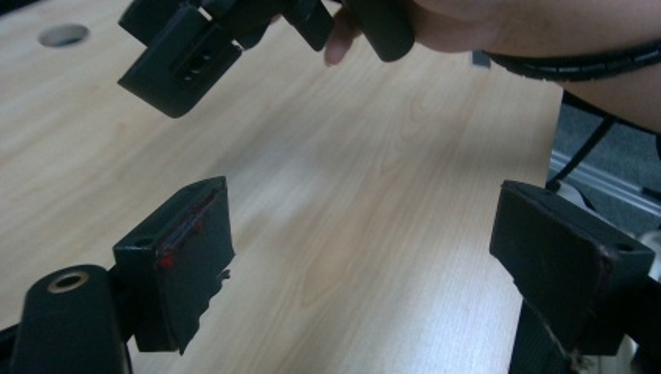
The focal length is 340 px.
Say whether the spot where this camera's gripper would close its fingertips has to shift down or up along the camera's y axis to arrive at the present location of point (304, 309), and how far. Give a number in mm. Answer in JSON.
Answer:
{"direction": "down", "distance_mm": 71}

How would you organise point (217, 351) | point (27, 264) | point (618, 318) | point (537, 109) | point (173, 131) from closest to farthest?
point (618, 318)
point (217, 351)
point (27, 264)
point (173, 131)
point (537, 109)

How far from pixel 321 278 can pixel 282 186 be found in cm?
8.3

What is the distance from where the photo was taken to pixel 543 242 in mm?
80

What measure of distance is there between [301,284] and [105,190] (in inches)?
6.70

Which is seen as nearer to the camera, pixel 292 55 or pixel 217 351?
pixel 217 351

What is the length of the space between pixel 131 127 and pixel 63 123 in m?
0.060

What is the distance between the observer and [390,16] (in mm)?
181

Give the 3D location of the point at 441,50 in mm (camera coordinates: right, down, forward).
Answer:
(65, -80, 197)

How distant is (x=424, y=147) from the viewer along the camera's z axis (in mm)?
311

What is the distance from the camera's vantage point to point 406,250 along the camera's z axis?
24.8cm

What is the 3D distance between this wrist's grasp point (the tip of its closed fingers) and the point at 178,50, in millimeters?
83

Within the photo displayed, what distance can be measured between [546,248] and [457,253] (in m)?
0.179

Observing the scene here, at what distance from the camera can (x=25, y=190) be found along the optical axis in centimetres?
25.5

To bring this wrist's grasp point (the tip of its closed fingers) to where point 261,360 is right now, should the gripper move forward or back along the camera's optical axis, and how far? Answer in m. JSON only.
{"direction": "forward", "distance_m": 0.083}

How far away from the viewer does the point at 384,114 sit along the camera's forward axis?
33.5 cm

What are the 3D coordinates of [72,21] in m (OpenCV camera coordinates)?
(-0.307, -0.198, 0.399)

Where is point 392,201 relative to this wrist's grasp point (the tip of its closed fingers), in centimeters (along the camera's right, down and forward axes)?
(4.0, 0.4, 15.9)

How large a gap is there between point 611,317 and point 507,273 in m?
0.192

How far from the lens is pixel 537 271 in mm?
81

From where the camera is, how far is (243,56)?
376mm

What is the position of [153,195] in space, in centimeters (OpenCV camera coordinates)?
(-13.7, 0.6, 26.0)

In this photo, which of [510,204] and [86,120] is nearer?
[510,204]

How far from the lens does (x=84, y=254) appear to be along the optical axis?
0.746 ft

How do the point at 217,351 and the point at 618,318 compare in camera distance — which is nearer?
the point at 618,318

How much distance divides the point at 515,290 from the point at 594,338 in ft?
0.611

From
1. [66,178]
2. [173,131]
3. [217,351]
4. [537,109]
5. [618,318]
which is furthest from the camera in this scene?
[537,109]
